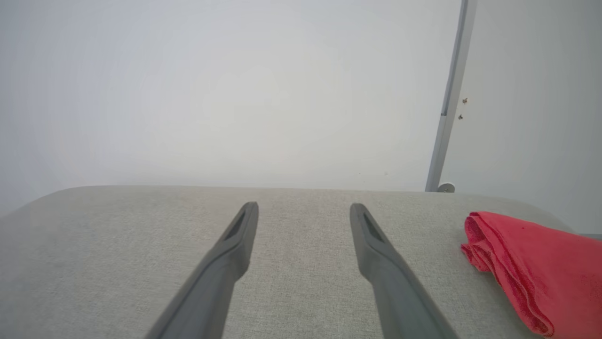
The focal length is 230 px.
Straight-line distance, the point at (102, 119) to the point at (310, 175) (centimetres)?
Roughly 54.5 centimetres in a straight line.

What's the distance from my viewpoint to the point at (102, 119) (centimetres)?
57.3 centimetres or so.

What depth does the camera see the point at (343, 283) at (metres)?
It's 0.244 metres away.

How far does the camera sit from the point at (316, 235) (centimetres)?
I'd say 31.1 centimetres.

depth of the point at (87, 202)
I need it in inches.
18.4 inches from the camera.

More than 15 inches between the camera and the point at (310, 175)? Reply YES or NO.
YES

